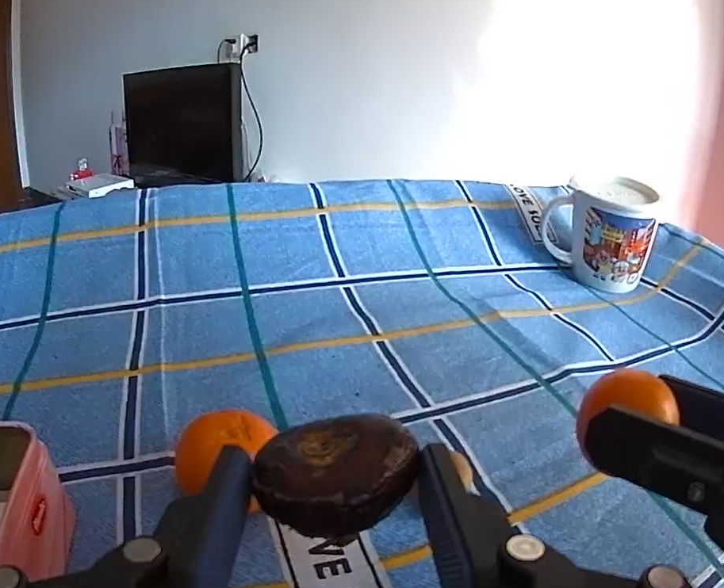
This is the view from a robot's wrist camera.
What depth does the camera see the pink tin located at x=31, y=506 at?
0.126 m
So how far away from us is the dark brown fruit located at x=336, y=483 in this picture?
0.103 m
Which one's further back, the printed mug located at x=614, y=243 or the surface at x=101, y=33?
the surface at x=101, y=33
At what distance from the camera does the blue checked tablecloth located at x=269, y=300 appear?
0.349 m
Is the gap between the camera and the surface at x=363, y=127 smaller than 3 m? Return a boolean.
true
